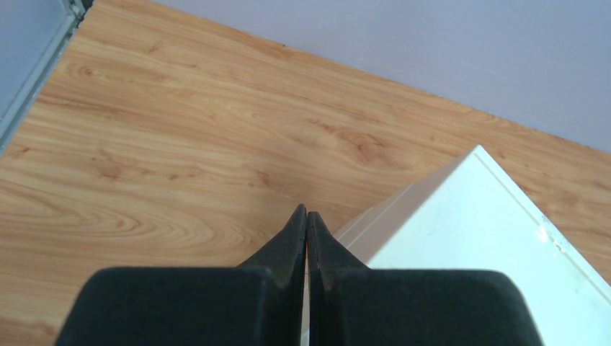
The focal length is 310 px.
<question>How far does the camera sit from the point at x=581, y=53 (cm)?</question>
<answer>45.9 cm from the camera.</answer>
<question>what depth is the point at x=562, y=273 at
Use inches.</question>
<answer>7.7 in from the camera.</answer>
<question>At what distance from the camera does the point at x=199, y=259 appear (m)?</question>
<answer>Looks like 0.360 m.</answer>
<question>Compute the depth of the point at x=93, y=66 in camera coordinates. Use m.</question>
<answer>Maybe 0.405 m.</answer>
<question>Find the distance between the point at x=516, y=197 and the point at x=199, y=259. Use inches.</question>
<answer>That's roughly 12.6 in.</answer>
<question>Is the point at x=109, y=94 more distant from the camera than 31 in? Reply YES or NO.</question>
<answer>NO</answer>
